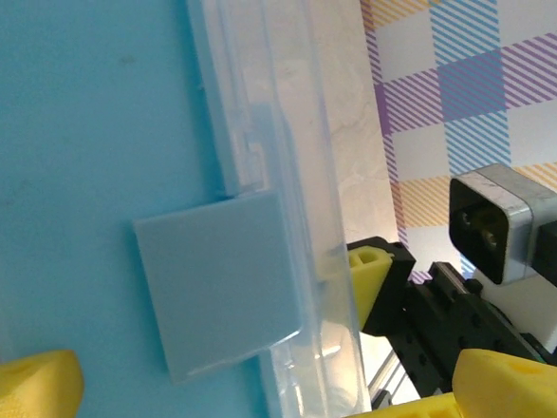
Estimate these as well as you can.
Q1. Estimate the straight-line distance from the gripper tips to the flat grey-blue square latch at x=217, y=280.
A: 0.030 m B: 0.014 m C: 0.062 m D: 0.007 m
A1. A

